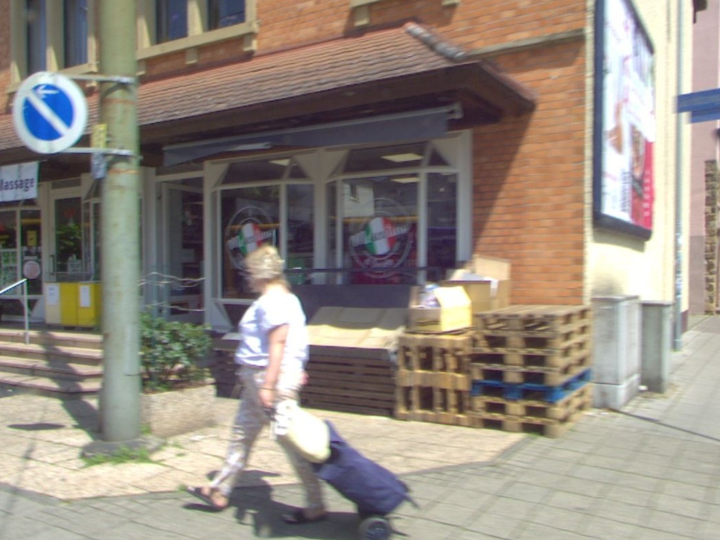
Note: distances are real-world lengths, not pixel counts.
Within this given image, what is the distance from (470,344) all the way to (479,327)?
18cm

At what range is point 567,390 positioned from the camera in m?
6.14

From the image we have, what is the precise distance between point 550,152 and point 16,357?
24.7ft

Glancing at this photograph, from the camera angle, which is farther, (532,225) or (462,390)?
(532,225)

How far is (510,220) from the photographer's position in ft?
23.8

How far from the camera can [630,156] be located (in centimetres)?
840

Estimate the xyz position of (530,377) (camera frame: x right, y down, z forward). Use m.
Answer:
(1.57, 0.95, 6.12)

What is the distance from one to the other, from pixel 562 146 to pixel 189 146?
4.33 metres

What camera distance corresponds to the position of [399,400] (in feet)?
21.2

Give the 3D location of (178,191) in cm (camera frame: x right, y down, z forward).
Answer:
(-285, -119, 1063)

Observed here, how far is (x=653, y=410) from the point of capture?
6.88 meters

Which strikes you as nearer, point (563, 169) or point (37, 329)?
point (563, 169)

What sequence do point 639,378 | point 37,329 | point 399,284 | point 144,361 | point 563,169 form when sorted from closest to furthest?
1. point 144,361
2. point 563,169
3. point 639,378
4. point 399,284
5. point 37,329

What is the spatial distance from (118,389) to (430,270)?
11.7 feet

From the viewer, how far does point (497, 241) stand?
7336 millimetres

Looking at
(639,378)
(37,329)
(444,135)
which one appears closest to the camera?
(444,135)

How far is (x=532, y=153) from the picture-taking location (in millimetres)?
7116

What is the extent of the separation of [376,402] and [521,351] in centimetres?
194

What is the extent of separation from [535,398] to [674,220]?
8.83 m

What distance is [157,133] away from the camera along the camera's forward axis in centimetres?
804

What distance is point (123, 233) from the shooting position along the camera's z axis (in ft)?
17.4

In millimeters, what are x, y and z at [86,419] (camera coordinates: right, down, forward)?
(-2774, 1463, 6777)

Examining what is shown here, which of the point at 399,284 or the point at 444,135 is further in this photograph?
the point at 399,284
